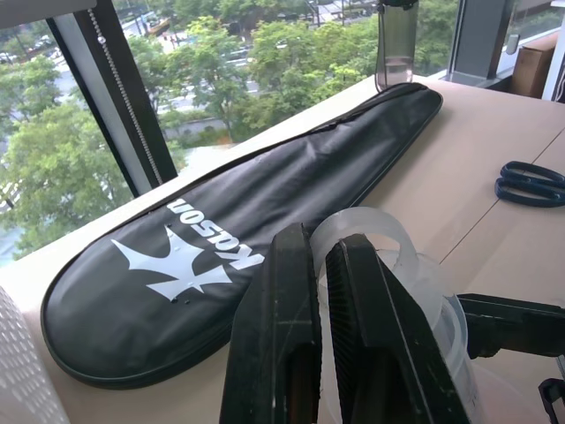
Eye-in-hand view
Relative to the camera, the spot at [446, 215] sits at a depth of 15 inches.
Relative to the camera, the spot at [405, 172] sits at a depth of 17 inches.
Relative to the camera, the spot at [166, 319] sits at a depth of 11 inches.
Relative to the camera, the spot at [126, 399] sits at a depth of 11 inches.
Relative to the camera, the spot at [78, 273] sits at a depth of 14 inches.
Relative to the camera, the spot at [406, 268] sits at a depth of 5 inches.
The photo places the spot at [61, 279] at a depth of 13 inches.
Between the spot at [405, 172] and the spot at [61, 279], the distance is 16 inches.
